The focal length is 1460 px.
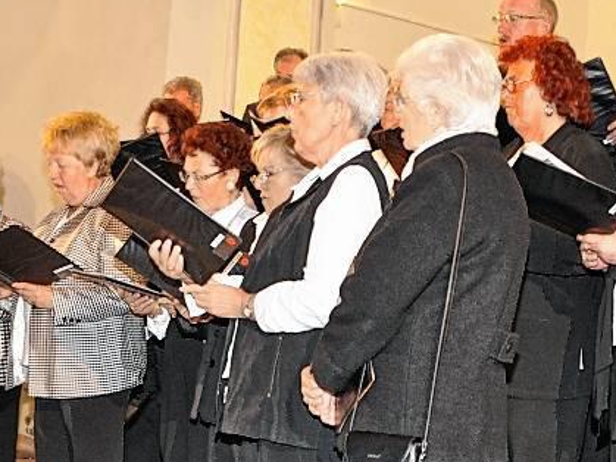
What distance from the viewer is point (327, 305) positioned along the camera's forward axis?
3432 mm

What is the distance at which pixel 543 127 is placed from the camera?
4206 mm

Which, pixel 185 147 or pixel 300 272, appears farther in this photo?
pixel 185 147

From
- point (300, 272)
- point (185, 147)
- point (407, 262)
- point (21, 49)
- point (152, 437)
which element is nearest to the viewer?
point (407, 262)

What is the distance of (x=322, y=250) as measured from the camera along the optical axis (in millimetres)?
3473

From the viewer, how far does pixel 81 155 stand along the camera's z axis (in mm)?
4888

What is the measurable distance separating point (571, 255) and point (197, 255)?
3.39 feet

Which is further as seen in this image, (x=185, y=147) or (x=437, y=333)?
(x=185, y=147)

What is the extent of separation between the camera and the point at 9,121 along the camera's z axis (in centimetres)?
942

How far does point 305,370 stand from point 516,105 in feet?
4.35

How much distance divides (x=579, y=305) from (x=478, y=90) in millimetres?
1143

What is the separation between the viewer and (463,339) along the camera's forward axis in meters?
3.04

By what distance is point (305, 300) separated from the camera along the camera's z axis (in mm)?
3445

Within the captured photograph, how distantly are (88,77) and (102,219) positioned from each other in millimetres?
4478

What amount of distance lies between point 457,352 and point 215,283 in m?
0.98

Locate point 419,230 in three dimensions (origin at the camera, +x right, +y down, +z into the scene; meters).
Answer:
(0.23, 0.00, 2.99)

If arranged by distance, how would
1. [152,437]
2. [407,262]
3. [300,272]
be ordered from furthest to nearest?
[152,437], [300,272], [407,262]

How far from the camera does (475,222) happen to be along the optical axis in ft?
9.94

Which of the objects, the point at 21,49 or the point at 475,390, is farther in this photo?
the point at 21,49

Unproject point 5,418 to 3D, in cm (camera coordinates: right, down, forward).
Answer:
(-106, 66, 513)

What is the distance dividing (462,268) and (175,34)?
586 cm

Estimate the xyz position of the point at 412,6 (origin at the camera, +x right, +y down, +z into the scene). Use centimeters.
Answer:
(69, -149, 973)

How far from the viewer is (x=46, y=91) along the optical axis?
931cm
